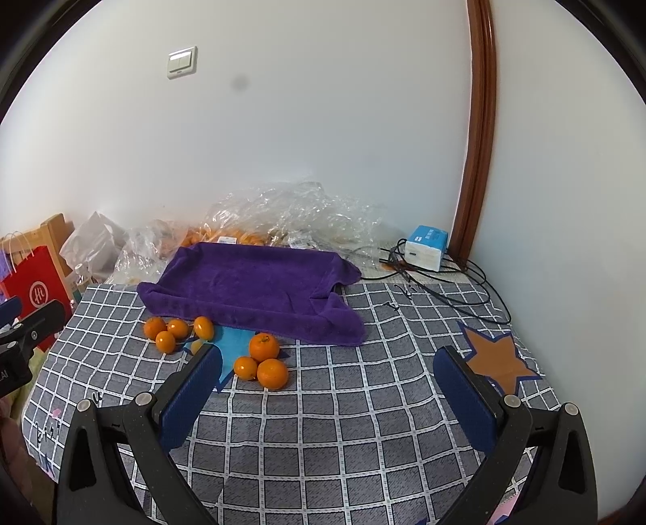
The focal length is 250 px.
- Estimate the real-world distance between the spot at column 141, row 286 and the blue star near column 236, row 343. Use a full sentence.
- The straight-line distance between the spot at column 141, row 286 and the blue star near column 236, row 343 is 220 mm.
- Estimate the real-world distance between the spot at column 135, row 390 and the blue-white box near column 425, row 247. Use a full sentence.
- The straight-line distance between the spot at column 135, row 390 and the blue-white box near column 425, row 247 is 604 mm.
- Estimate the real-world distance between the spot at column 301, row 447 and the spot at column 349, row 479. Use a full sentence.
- The straight-line distance between the spot at column 301, row 447 and the spot at column 349, row 479 is 63 mm.
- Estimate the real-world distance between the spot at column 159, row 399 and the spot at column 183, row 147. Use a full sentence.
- The straight-line distance between the spot at column 159, row 399 and the spot at column 183, row 147 is 685 mm.
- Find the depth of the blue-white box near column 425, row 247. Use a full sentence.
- From the viewpoint of this photo, the blue-white box near column 425, row 247 is 527 mm away.
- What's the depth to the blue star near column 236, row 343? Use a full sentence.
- The blue star near column 236, row 343 sits 343 mm from the camera.
